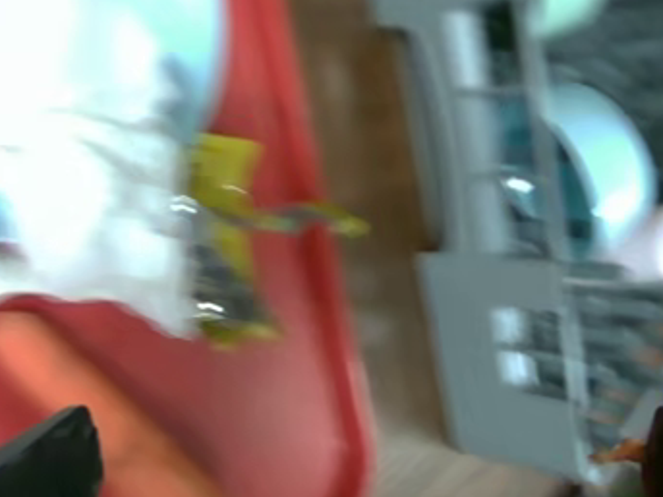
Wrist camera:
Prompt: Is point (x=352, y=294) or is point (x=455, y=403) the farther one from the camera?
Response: point (x=455, y=403)

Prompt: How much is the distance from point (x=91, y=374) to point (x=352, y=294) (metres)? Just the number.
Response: 0.169

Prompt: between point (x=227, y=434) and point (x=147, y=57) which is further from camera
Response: point (x=227, y=434)

